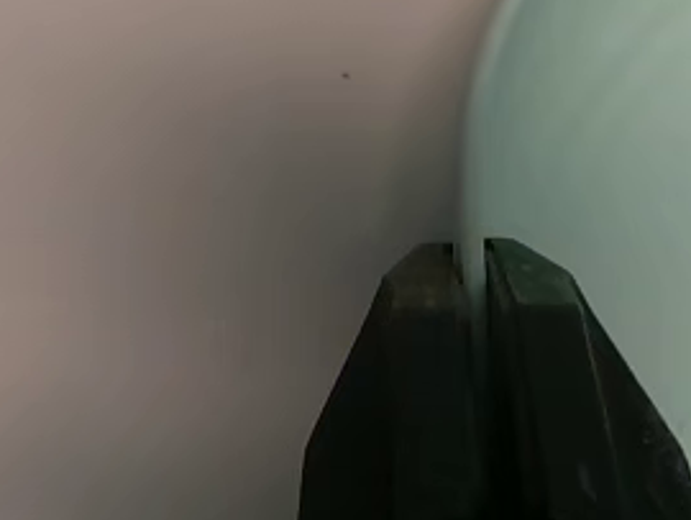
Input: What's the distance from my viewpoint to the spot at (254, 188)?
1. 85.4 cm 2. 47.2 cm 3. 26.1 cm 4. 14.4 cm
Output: 4. 14.4 cm
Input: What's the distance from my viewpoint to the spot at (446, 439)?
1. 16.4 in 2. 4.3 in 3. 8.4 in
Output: 2. 4.3 in
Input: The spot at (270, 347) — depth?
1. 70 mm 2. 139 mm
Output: 2. 139 mm
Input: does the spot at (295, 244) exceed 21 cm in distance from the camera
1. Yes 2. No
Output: 2. No
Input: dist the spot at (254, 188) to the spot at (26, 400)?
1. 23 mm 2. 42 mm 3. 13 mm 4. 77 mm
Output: 2. 42 mm
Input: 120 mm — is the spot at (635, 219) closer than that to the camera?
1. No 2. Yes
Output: 1. No
